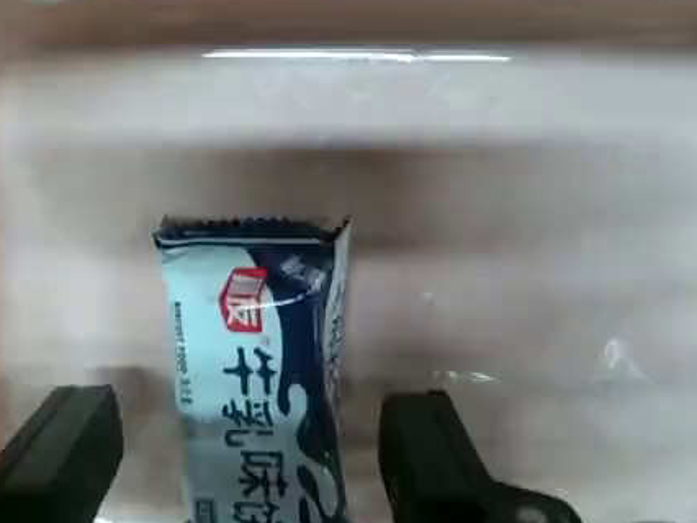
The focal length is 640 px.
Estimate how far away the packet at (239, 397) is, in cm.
15.5
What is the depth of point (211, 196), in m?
0.165
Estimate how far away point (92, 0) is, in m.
0.145
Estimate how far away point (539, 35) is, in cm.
15.1
